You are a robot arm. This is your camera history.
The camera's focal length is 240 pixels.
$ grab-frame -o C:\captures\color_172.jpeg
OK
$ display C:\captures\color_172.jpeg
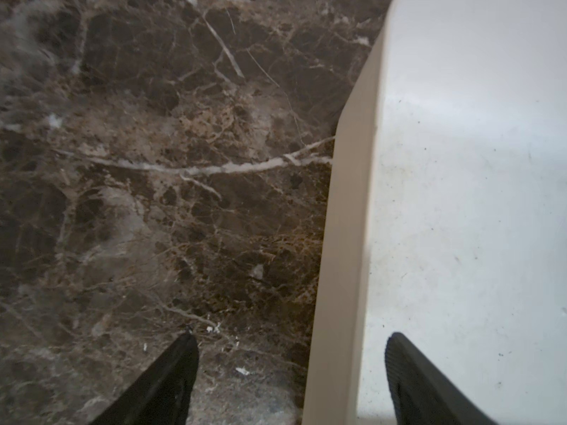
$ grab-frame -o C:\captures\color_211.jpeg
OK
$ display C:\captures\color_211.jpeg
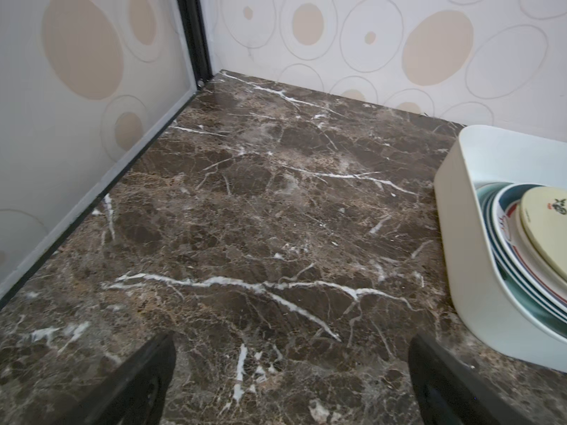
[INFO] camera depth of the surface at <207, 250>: 10.6 inches.
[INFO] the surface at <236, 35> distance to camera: 18.5 inches.
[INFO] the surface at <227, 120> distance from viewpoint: 16.0 inches.
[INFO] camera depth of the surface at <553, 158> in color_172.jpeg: 6.6 inches.
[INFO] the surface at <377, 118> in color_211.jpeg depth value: 17.2 inches.
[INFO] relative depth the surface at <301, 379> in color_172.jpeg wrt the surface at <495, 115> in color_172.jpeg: -1.0 inches.
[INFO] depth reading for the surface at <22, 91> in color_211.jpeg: 10.2 inches.
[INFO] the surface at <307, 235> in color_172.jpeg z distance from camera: 5.7 inches.
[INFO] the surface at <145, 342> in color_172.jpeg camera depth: 5.1 inches.
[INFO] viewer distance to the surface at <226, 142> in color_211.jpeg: 14.8 inches.
